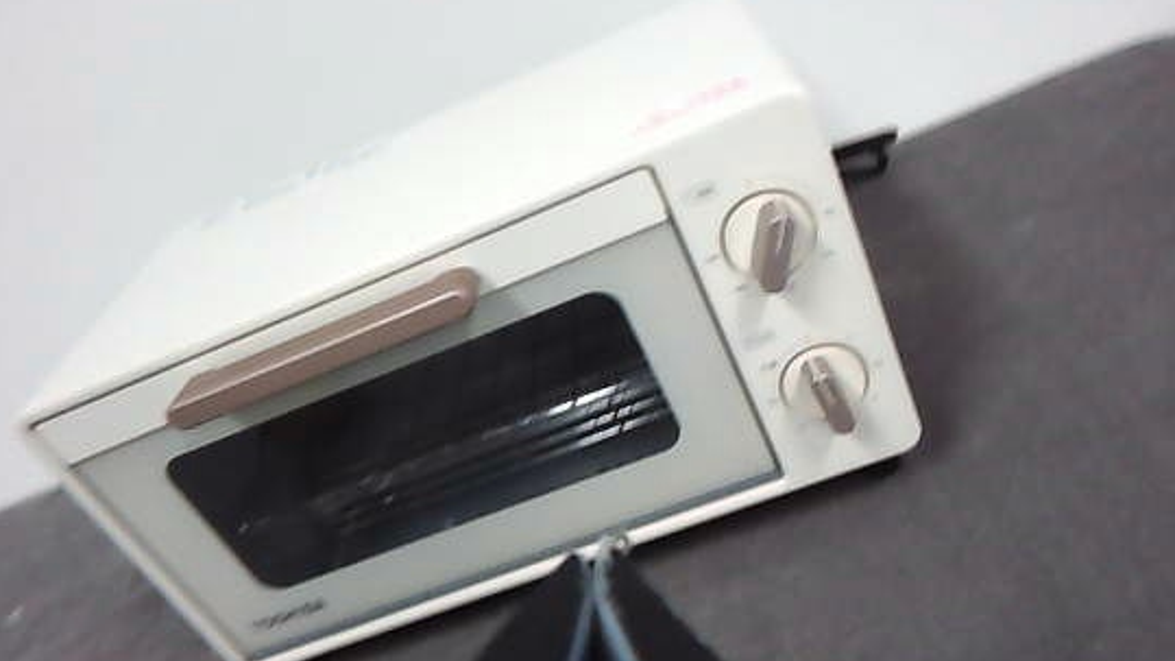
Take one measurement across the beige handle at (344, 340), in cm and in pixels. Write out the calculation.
Real size ≈ 13.2 cm
Opposite edges: (169, 412), (476, 286)
Size in the image = √((476 - 169)² + (412 - 286)²) = 332 px
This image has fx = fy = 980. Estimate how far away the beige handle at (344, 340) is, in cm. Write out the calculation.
Distance from the camera = focal length · real size / size in the image = 980 · 13.2 / 332 = 39.0 cm
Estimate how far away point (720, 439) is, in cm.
44.2
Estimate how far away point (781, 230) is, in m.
0.373
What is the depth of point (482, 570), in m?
0.479
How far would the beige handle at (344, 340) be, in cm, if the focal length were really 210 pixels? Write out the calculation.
Distance from the camera = focal length · real size / size in the image = 210 · 13.2 / 332 = 8.3 cm
